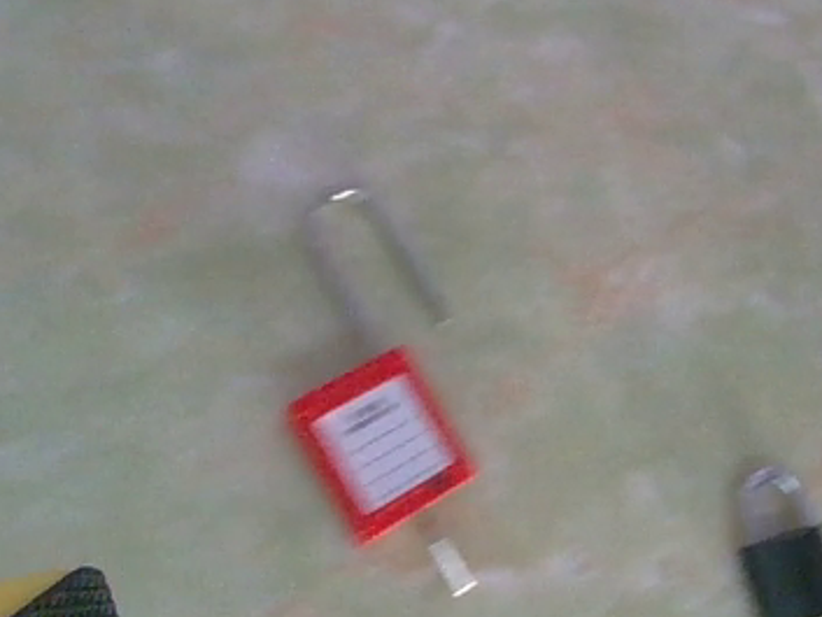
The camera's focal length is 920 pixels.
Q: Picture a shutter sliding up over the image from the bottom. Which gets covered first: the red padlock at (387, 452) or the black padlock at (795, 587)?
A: The black padlock
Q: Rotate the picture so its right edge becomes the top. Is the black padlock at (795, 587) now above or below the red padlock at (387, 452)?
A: Above
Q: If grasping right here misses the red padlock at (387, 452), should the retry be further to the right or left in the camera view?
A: Left
